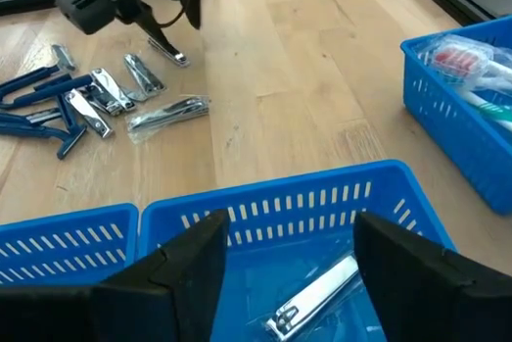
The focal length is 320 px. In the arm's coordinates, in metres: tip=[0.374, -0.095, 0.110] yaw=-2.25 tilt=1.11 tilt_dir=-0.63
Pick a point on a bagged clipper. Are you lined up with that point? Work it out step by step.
Bagged clipper: at (320, 290)
Spot straight below the gripper: (294, 311)
Error right in the image ≈ 0.016 m
Error up in the image ≈ 0.012 m
Image right, in the arm's axes = (cos(yaw), sin(yaw)) = (cos(-2.25), sin(-2.25)) = (-0.628, -0.778)
Image up, in the arm's axes = (-sin(yaw), cos(yaw)) = (0.778, -0.628)
Move = error right × image right + error up × image up = 0.016 × (-0.628, -0.778) + 0.012 × (0.778, -0.628) = (-0.001, -0.020) m
New position = tip + move = (0.374, -0.095) + (-0.001, -0.020) = (0.373, -0.115) m
Length of the move = √((-0.001)² + (-0.020)²) = 0.02002 m
Lined up (within 0.02 m)? 0.02002 ≥ 0.02, so no
